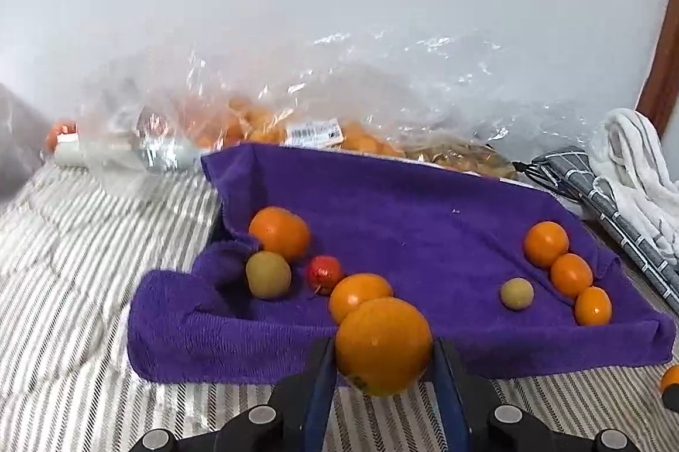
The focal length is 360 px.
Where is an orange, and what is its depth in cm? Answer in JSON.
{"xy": [384, 341], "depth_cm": 10.7}
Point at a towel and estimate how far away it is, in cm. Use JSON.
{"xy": [628, 161], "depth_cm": 39.0}
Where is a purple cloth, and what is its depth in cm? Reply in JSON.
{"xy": [446, 235], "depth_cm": 30.8}
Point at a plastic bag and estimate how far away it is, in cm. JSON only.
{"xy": [436, 101], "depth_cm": 40.1}
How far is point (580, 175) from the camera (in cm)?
41.8
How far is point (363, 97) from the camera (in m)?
0.384
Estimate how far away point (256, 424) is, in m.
0.073
